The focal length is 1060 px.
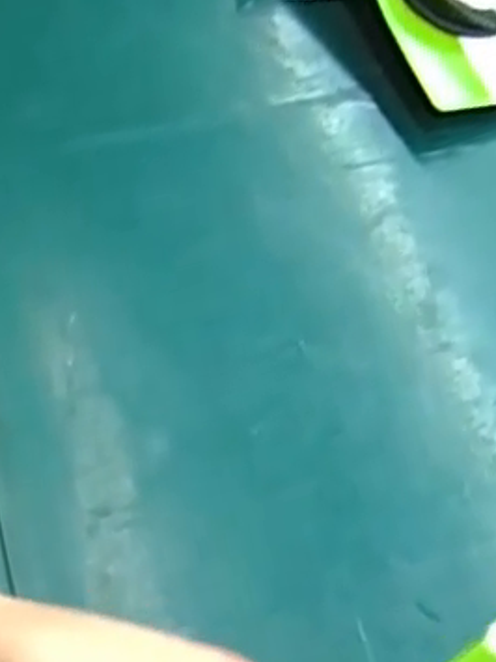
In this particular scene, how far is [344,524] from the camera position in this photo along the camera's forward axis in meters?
0.392

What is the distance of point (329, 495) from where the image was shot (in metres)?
0.398

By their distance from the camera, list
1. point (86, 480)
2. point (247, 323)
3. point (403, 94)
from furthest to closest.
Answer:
1. point (403, 94)
2. point (247, 323)
3. point (86, 480)

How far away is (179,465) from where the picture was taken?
39.8cm

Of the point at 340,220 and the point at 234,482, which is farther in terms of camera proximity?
the point at 340,220

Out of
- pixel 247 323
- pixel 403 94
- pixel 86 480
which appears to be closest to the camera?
pixel 86 480

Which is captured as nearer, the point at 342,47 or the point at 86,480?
the point at 86,480

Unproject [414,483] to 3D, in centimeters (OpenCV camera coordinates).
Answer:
(6.3, 5.8, 40.2)

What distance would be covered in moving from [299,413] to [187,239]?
92 mm

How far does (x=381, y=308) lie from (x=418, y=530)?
0.101 m

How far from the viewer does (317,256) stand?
0.461 m

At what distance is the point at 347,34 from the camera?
0.542 metres

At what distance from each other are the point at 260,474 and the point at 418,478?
0.060 metres

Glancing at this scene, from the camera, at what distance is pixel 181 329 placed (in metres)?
0.430

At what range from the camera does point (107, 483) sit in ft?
1.272

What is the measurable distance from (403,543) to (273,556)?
0.159ft

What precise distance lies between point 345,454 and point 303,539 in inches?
1.59

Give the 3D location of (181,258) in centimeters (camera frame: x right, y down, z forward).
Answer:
(-2.8, -3.0, 44.7)

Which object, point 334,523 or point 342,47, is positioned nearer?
point 334,523

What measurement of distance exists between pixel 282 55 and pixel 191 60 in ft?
0.150

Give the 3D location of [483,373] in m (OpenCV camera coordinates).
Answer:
(0.094, 0.018, 0.434)

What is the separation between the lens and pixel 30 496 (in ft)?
1.246

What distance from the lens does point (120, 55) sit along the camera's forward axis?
0.517 meters
